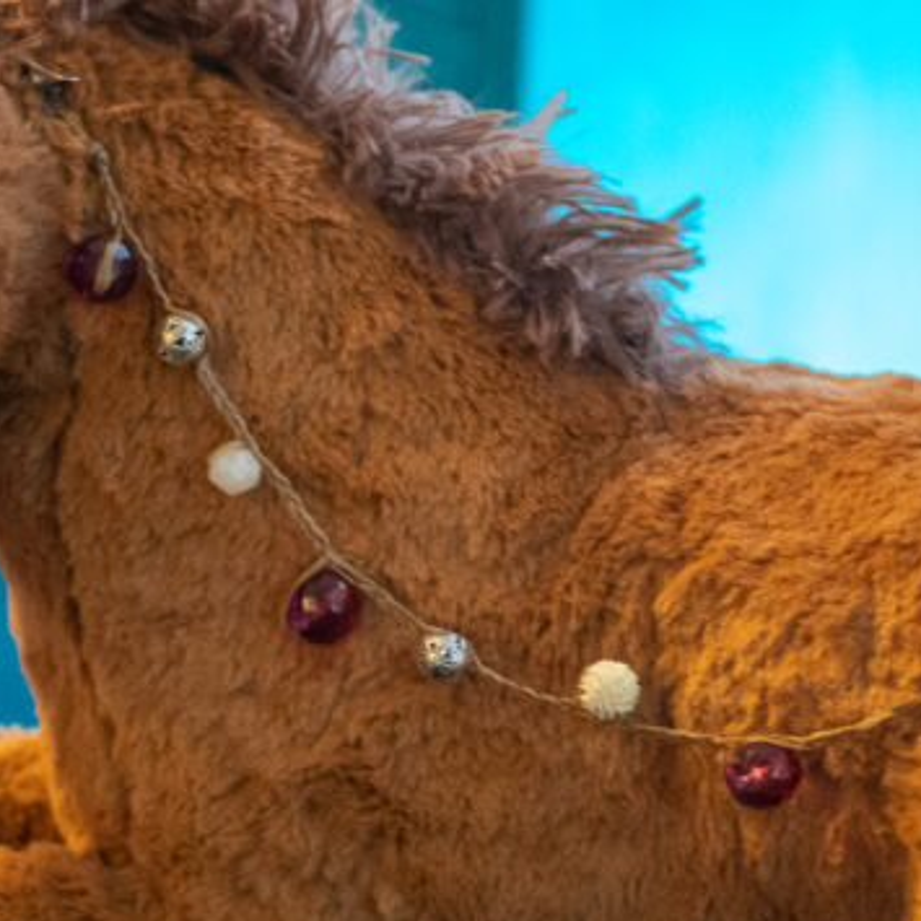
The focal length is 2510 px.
1. Before I do anything, I need to know how wide the beaded garland is. Measure in cm.
2.3 centimetres
2. Camera-to-beaded garland range (cm)?
76.9 centimetres
